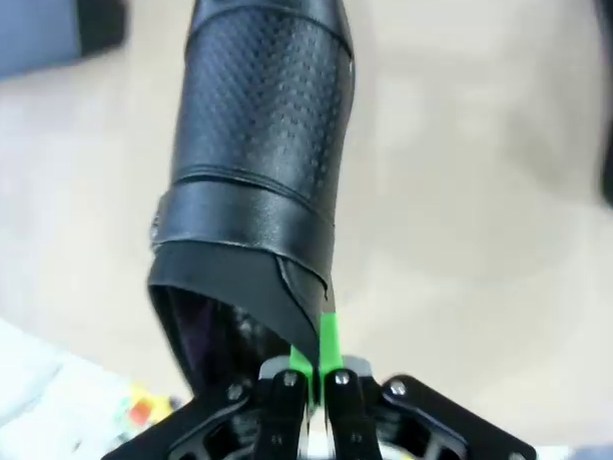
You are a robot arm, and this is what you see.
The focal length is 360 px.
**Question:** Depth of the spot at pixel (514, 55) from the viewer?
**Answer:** 21.2 centimeters from the camera.

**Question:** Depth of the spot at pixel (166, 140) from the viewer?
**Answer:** 28.5 centimeters from the camera.

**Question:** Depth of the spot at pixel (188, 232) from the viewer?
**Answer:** 10.6 centimeters from the camera.

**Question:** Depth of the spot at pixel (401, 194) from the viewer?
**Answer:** 26.4 centimeters from the camera.

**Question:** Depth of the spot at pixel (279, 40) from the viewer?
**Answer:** 12.2 centimeters from the camera.

